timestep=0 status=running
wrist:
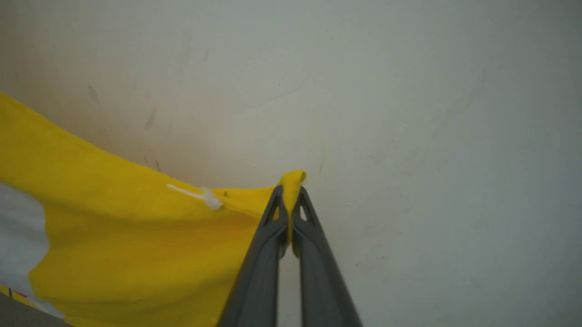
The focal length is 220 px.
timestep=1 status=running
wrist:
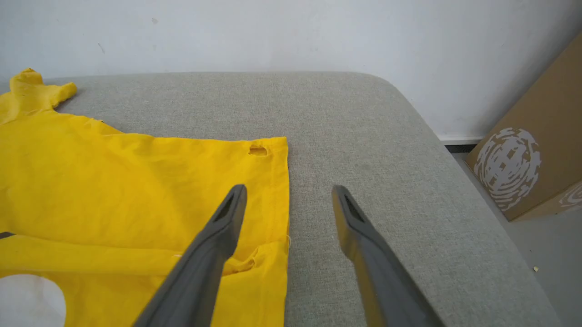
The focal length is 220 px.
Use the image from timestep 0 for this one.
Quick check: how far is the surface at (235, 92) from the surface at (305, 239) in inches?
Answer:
Roughly 6.3 inches.
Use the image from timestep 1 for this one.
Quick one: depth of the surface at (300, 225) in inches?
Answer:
Roughly 7.8 inches.
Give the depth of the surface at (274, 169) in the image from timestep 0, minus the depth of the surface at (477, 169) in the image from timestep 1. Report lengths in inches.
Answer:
-18.8 inches.
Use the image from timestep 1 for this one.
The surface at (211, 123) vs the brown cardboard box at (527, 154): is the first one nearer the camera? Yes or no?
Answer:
Yes.
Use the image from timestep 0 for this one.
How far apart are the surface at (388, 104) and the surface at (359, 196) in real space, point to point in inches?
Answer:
Roughly 3.8 inches.
